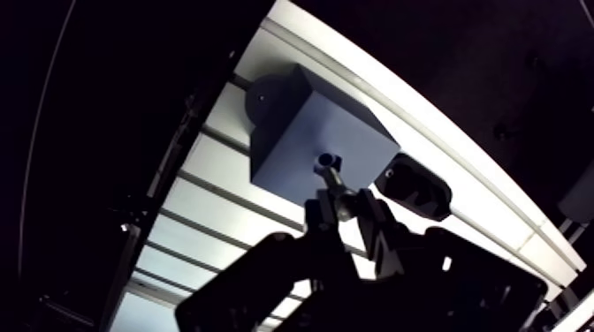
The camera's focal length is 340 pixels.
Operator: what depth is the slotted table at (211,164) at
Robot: 29.4 cm
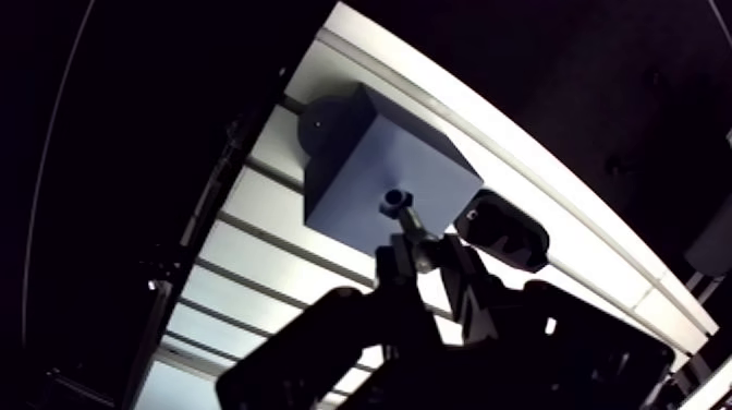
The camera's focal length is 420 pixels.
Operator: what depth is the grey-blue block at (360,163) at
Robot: 21.5 cm
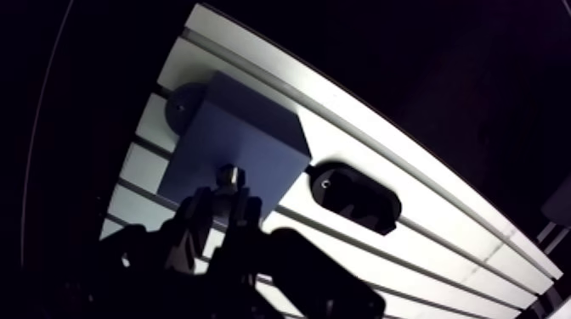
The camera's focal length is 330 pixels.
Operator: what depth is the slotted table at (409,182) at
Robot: 30.5 cm
